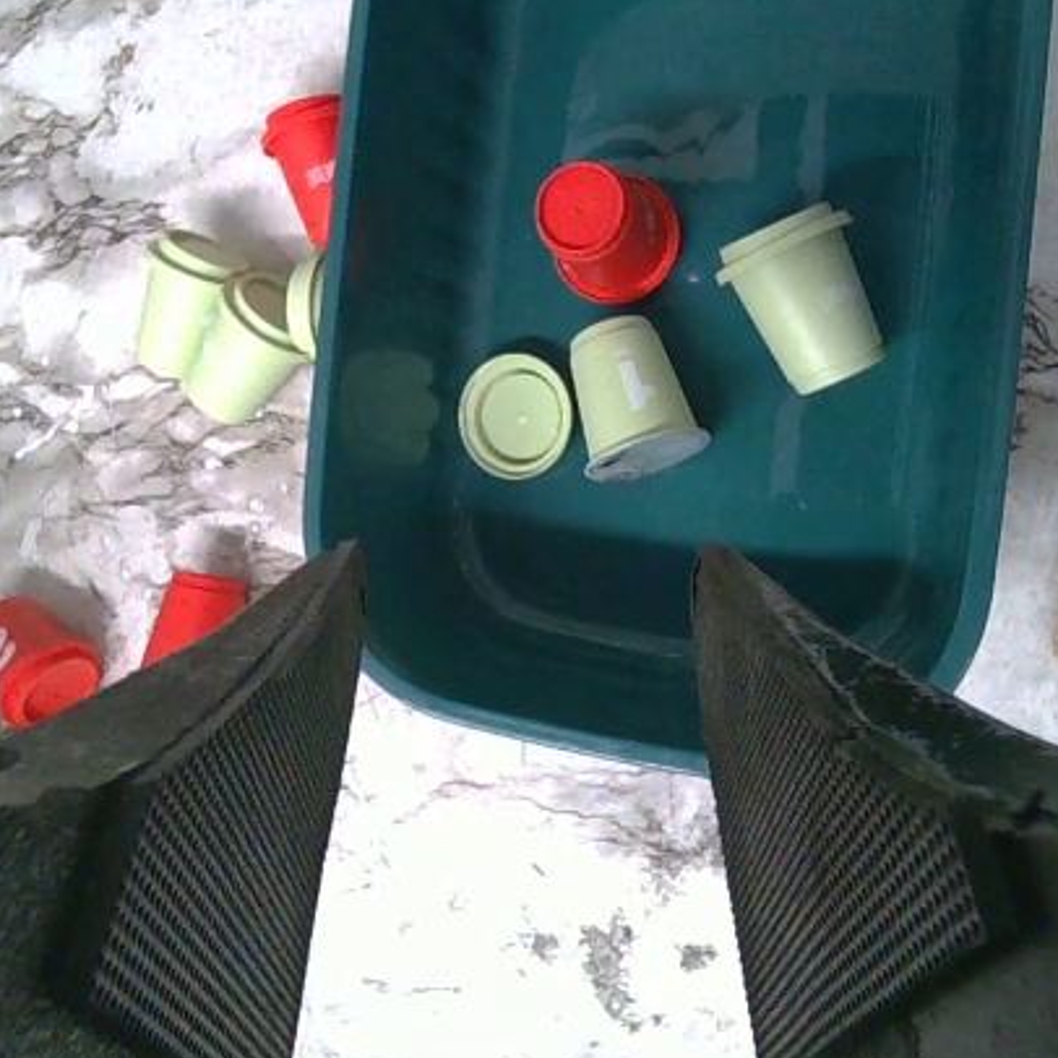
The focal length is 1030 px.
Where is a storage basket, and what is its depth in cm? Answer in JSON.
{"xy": [457, 110], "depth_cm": 30.1}
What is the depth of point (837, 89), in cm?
27.7
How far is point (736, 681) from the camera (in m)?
0.115
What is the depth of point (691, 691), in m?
0.268
